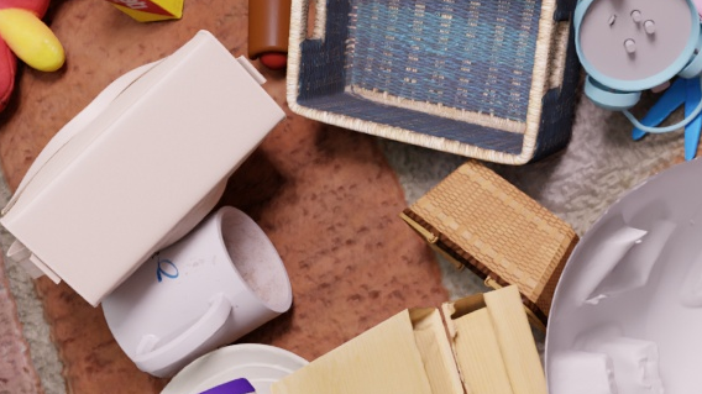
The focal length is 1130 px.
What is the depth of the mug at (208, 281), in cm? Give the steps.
Edge pixels: (119, 344), (274, 246)
True size ≈ 12.4 cm
Apparent size = sqrt((274 - 119)^2 + (344 - 246)^2) = 183 px
Depth = focal length * true size / apparent size = 1130 * 12.4 / 183 = 76.6 cm
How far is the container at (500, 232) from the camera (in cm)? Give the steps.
Edge pixels: (404, 209), (549, 309)
True size ≈ 11.4 cm
Apparent size = sqrt((549 - 404)^2 + (309 - 209)^2) = 176 px
Depth = focal length * true size / apparent size = 1130 * 11.4 / 176 = 73.2 cm
